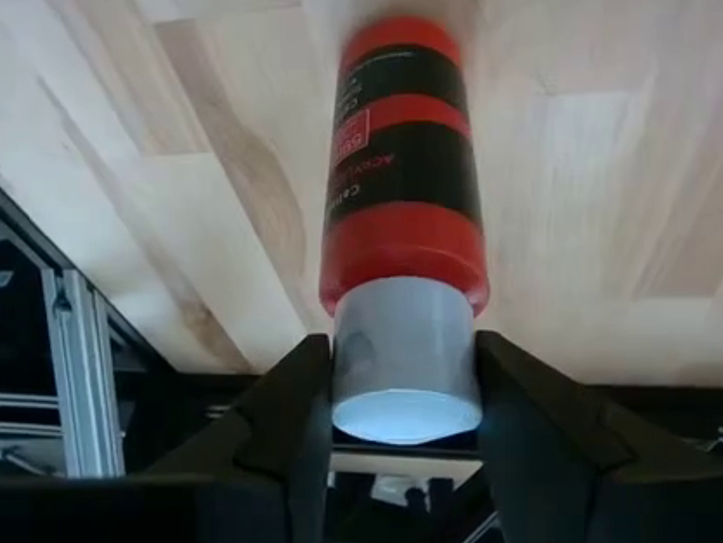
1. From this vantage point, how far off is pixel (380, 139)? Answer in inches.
Looks like 5 in.
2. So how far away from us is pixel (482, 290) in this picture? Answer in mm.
Roughly 107 mm.
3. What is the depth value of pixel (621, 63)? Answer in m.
Roughly 0.15 m from the viewpoint.
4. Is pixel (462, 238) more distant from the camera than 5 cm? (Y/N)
Y
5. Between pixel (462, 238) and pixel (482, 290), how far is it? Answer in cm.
Just about 1 cm.
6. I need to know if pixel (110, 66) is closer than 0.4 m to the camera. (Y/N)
Y
